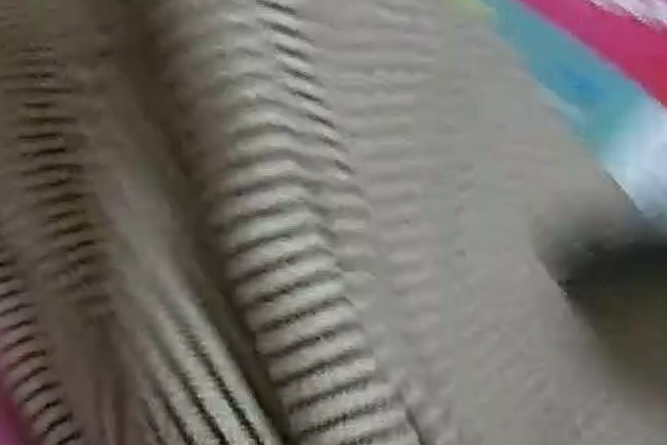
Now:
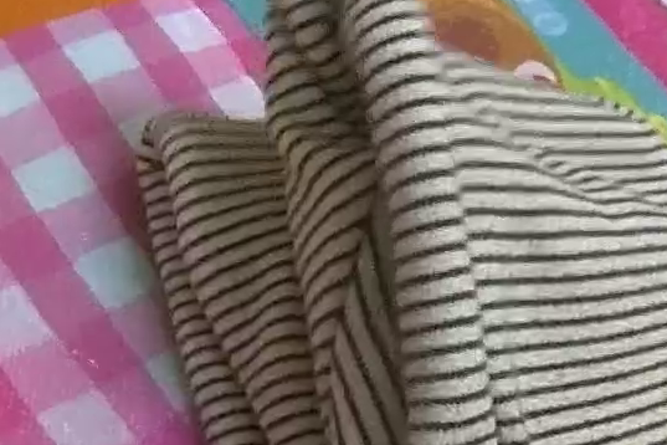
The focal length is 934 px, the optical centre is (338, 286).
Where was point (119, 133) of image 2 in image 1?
out of view
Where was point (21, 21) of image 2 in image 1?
out of view
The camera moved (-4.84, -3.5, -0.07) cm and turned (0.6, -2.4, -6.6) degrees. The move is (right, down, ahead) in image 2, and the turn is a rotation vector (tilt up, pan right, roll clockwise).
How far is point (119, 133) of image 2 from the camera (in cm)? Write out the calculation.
Match in image 1: out of view, so can't triangulate
Estimated depth ≈ 21.4 cm
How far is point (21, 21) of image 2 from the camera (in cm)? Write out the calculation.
Match in image 1: out of view, so can't triangulate
Estimated depth ≈ 21.6 cm
